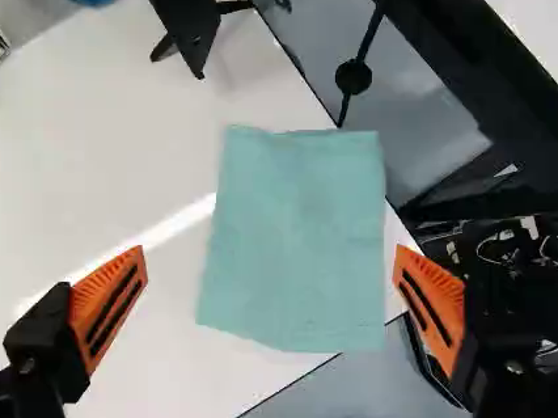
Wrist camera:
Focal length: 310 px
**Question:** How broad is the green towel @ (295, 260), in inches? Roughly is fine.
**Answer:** about 8 in

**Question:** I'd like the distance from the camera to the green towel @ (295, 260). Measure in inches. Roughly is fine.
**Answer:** about 14 in

